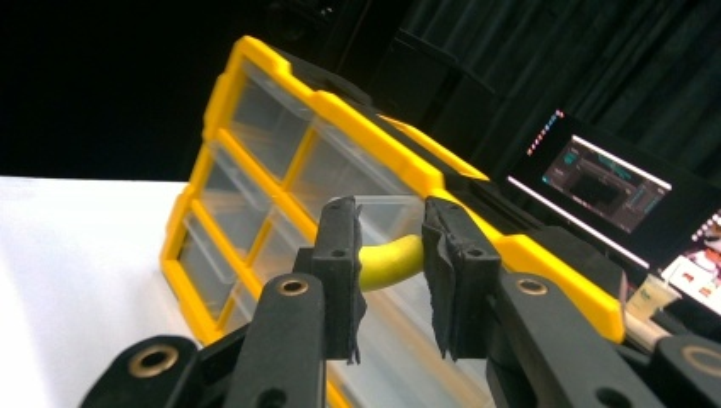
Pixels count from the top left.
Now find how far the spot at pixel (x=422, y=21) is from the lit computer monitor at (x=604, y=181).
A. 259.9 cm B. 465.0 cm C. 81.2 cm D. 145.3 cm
D

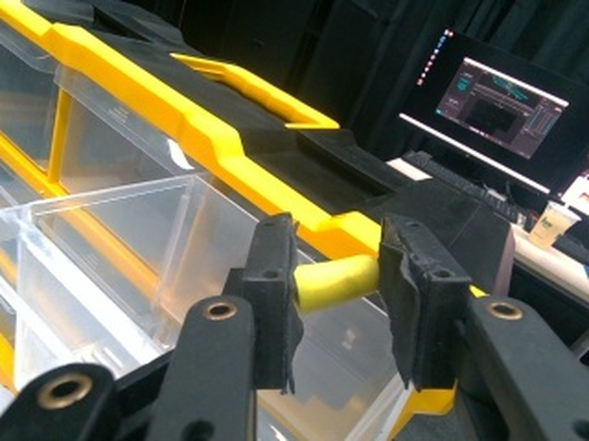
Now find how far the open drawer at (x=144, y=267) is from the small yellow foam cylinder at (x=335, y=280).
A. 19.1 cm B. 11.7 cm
B

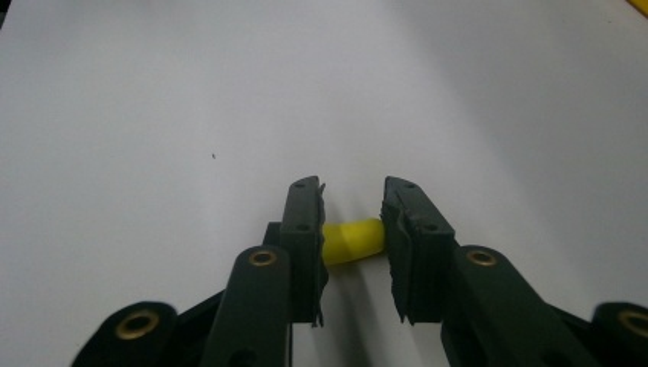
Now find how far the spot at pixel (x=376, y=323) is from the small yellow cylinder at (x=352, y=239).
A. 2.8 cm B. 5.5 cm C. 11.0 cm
A

